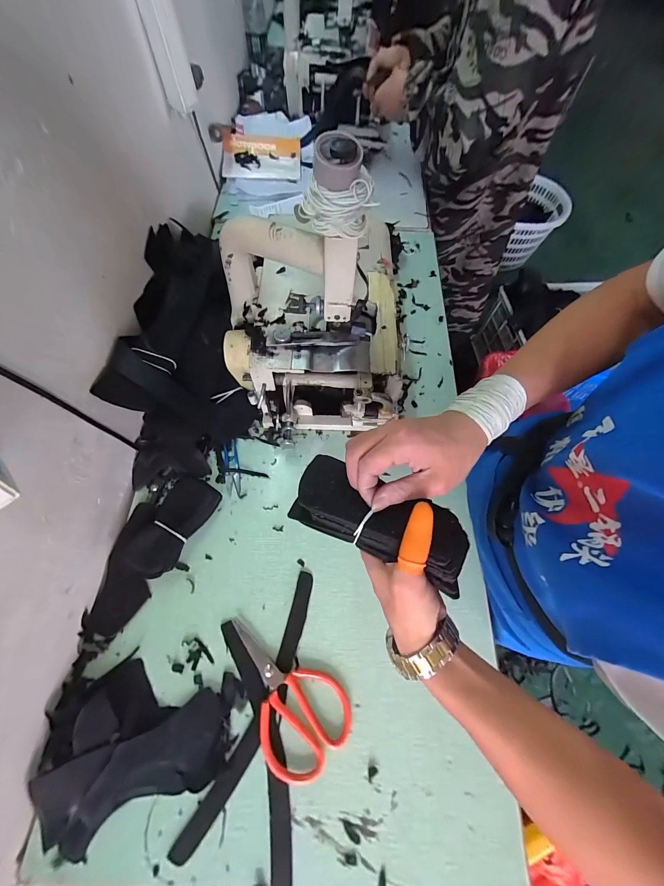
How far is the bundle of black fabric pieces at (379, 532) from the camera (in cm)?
28.7
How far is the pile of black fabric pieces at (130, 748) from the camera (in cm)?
38.2
